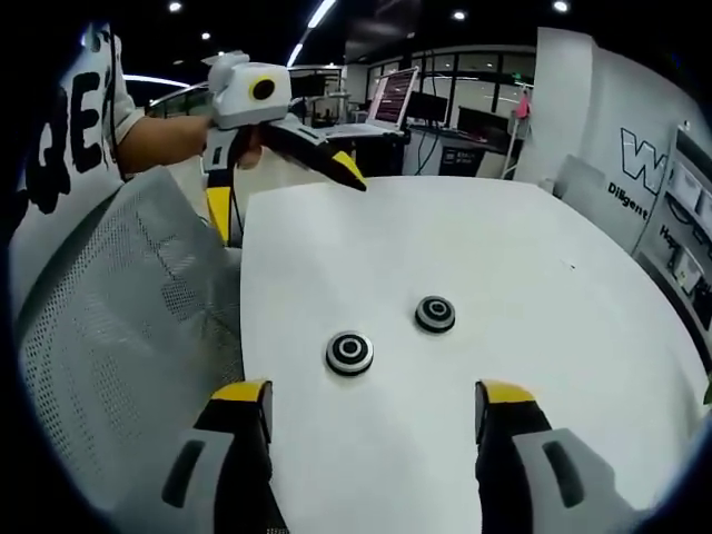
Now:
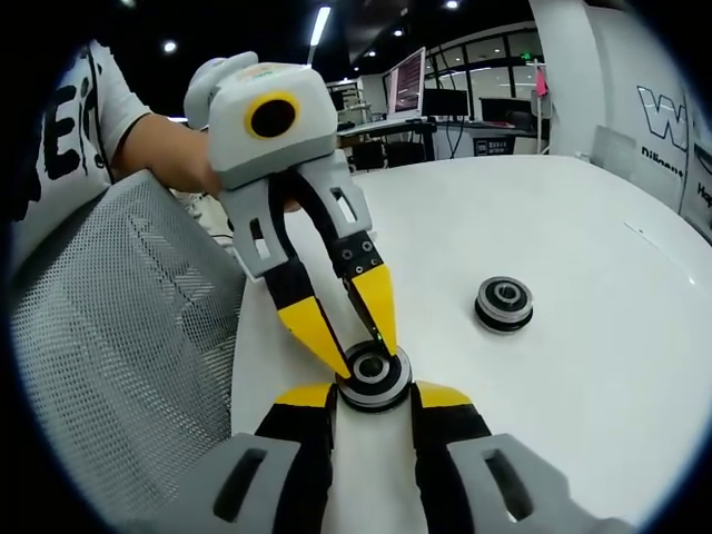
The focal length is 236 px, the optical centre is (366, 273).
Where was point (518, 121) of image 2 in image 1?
[492, 137]
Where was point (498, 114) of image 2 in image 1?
[474, 127]
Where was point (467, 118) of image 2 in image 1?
[442, 124]
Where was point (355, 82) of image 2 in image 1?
[340, 69]
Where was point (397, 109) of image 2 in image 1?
[377, 117]
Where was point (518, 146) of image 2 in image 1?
[486, 160]
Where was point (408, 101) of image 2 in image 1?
[390, 113]
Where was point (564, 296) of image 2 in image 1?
[483, 313]
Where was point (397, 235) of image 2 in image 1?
[363, 249]
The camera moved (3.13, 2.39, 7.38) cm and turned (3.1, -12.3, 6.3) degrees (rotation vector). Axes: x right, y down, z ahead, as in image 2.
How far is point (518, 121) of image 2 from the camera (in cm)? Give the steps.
Match in image 1: (492, 137)
Lens distortion: too large to triangulate
Estimated depth ≈ 168.2 cm
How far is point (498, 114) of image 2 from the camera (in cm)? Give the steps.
Match in image 1: (474, 127)
Lens distortion: too large to triangulate
Estimated depth ≈ 224.6 cm
